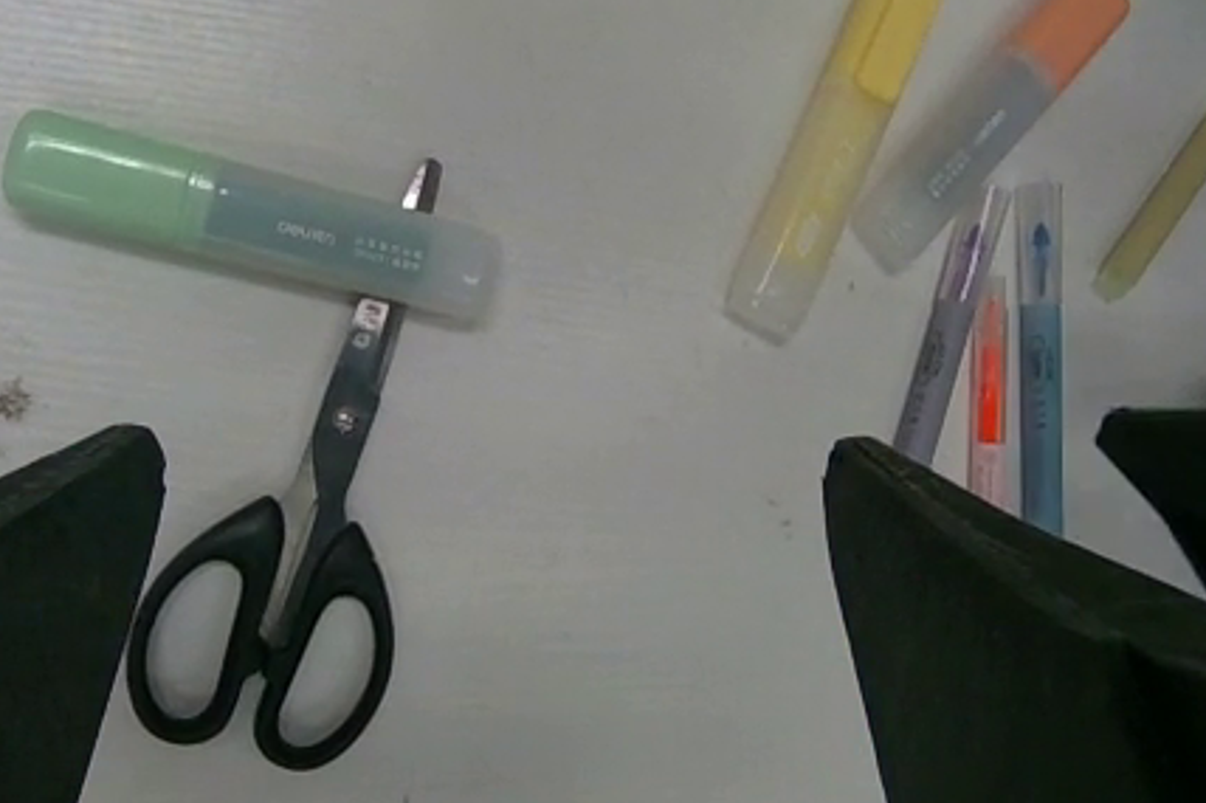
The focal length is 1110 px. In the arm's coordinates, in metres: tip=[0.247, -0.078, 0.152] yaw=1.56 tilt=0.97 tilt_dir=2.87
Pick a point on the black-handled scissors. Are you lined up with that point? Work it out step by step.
Black-handled scissors: pixel (300, 550)
Going straight down, the gripper lands at: (323, 413)
Gap right in the picture ≈ -0.006 m
Gap up in the picture ≈ -0.034 m
Picture right, in the arm's axes = (cos(yaw), sin(yaw)) = (cos(1.56), sin(1.56)) = (0.011, 1.000)
Picture up, in the arm's axes = (-sin(yaw), cos(yaw)) = (-1.000, 0.011)
Move = gap right × picture right + gap up × picture up = -0.006 × (0.011, 1.000) + (-0.034) × (-1.000, 0.011) = (0.034, -0.006) m
New position = tip + move = (0.247, -0.078) + (0.034, -0.006) = (0.281, -0.084) m
Distance to move = √(0.034² + (-0.006)²) = 0.035 m
Lined up (within 0.02 m)? 0.035 ≥ 0.02, so no
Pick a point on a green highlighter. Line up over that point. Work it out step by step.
Green highlighter: pixel (249, 218)
Going straight down, the gripper lands at: (323, 413)
Gap right in the picture ≈ -0.021 m
Gap up in the picture ≈ 0.047 m
Picture right, in the arm's axes = (cos(yaw), sin(yaw)) = (cos(1.56), sin(1.56)) = (0.011, 1.000)
Picture up, in the arm's axes = (-sin(yaw), cos(yaw)) = (-1.000, 0.011)
Move = gap right × picture right + gap up × picture up = -0.021 × (0.011, 1.000) + 0.047 × (-1.000, 0.011) = (-0.047, -0.020) m
New position = tip + move = (0.247, -0.078) + (-0.047, -0.020) = (0.200, -0.098) m
Distance to move = √((-0.047)² + (-0.020)²) = 0.051 m
Already lined up (within 0.02 m)? 0.051 ≥ 0.02, so no
